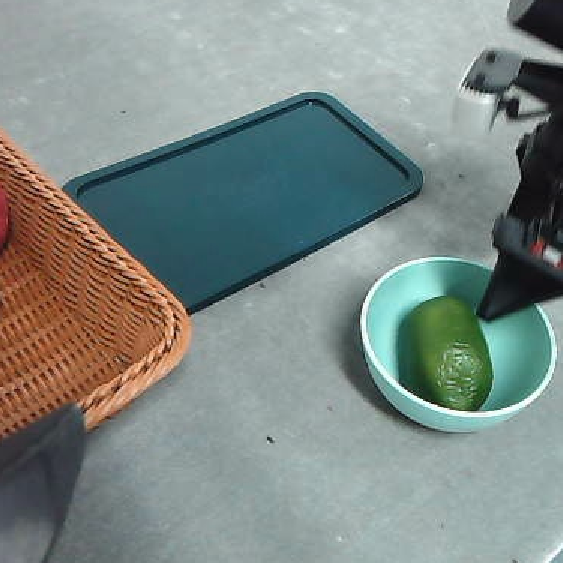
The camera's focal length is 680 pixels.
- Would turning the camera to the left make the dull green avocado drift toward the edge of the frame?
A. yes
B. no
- A
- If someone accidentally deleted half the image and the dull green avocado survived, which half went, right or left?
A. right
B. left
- B
